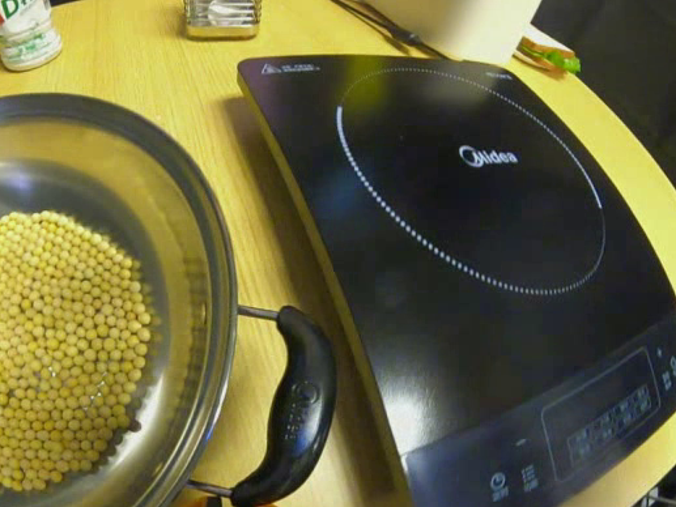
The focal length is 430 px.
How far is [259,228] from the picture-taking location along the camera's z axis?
0.826 ft

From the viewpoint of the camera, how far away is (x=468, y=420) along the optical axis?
16.0 centimetres

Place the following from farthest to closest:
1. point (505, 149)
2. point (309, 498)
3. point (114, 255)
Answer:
point (505, 149) > point (114, 255) > point (309, 498)

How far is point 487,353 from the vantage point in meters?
0.177

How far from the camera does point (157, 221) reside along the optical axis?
0.189 metres

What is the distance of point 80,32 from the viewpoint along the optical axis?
35.2 cm

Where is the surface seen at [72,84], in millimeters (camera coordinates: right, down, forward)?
(-225, -190, 300)

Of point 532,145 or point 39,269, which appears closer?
point 39,269

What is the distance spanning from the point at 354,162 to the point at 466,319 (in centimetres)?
10.4

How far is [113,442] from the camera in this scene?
0.506 feet

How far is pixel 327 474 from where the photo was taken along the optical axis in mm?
178

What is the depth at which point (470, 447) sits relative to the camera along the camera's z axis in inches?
6.09

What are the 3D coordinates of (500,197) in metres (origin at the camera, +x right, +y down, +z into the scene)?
(0.094, -0.038, 0.226)

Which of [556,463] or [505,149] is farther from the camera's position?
[505,149]

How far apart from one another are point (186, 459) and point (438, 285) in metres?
0.134

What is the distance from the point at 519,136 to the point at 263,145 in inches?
7.18

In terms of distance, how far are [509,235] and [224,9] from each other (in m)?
0.344

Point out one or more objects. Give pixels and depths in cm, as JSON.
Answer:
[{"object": "table", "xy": [204, 115], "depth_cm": 30.0}, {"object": "induction cooktop", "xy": [477, 277], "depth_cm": 19.6}]
